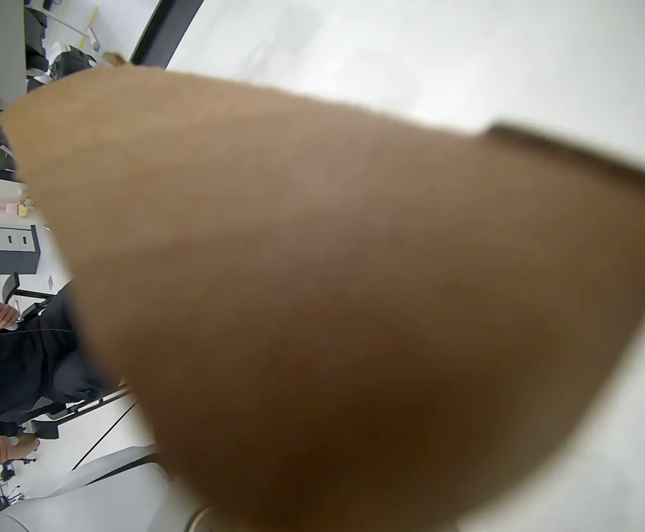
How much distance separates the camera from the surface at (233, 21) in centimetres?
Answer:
It's roughly 25.0 cm from the lens.
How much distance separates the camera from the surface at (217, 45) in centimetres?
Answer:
It's roughly 26.2 cm from the lens.
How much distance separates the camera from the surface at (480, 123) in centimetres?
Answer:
It's roughly 15.2 cm from the lens.
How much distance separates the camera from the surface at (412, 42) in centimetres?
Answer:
It's roughly 16.9 cm from the lens.
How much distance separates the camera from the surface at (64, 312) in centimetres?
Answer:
It's roughly 72.1 cm from the lens.
